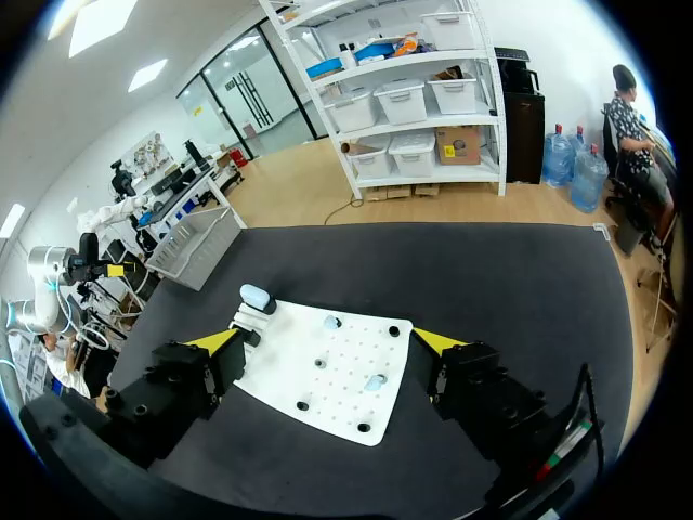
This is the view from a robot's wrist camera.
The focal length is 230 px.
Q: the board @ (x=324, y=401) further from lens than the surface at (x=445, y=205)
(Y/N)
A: N.
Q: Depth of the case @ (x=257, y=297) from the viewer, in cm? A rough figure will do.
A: 32 cm.
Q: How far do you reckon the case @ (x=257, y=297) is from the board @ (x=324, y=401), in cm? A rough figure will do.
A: 18 cm.
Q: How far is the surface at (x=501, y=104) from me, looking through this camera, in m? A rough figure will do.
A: 0.82 m.
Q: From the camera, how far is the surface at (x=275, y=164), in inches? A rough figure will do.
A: 131 in.
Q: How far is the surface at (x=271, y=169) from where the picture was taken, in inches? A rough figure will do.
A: 127 in.
